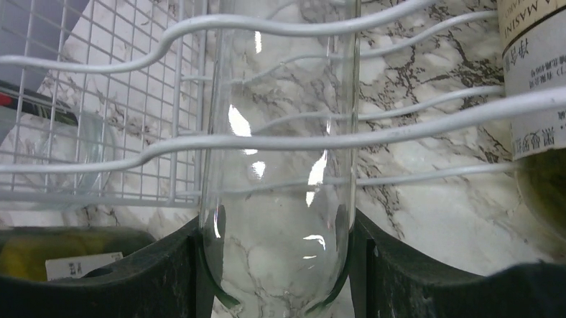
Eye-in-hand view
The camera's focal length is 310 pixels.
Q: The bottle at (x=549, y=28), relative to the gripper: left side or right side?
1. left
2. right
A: 2
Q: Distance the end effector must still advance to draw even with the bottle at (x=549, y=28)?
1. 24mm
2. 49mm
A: 1
